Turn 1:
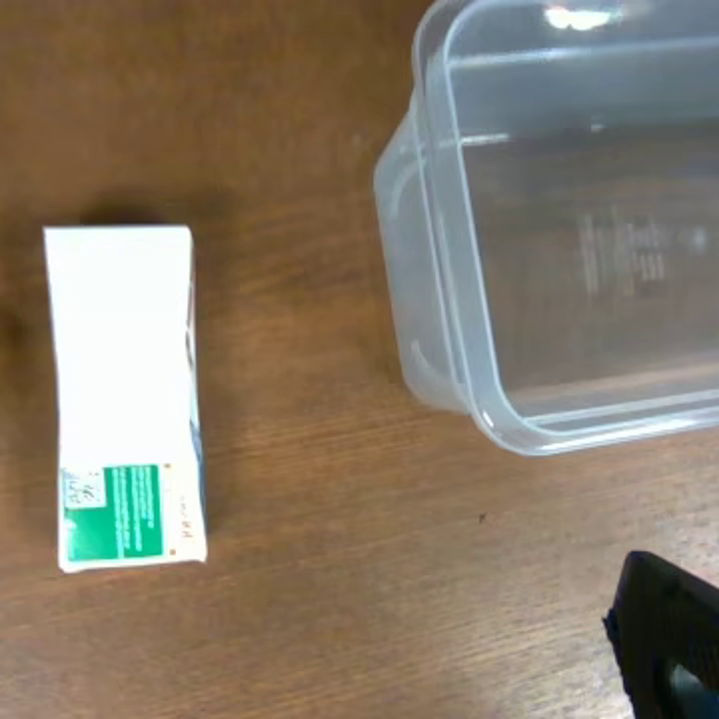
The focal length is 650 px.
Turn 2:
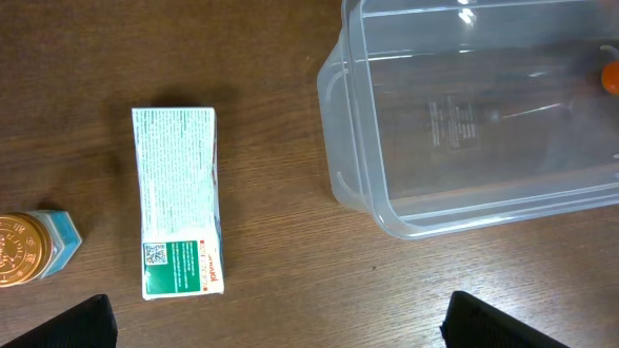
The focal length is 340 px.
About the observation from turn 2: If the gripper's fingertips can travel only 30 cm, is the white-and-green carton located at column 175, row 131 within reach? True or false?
True.
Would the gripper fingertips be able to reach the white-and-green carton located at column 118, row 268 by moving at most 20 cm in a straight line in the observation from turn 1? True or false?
True.
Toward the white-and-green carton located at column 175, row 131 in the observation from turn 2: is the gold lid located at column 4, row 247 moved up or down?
up
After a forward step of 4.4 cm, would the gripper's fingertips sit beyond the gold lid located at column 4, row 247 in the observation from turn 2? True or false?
False.
